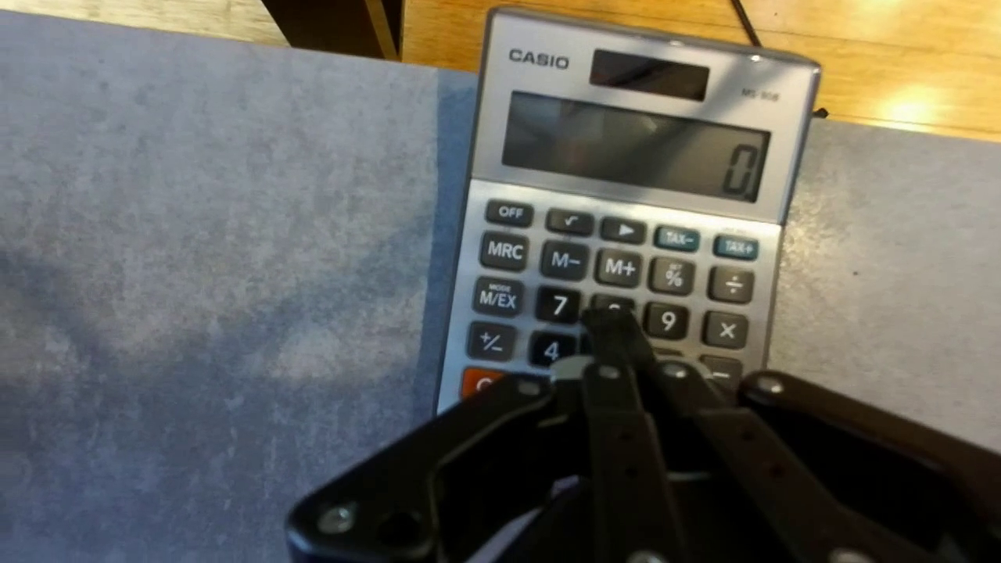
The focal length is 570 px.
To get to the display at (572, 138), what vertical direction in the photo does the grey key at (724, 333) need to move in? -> up
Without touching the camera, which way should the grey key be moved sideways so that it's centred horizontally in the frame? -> left
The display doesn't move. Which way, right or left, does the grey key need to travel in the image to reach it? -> left
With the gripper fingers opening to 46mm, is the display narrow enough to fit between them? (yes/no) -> Yes.
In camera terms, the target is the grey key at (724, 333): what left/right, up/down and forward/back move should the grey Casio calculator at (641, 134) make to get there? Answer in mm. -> right by 26, down by 62 and forward by 1
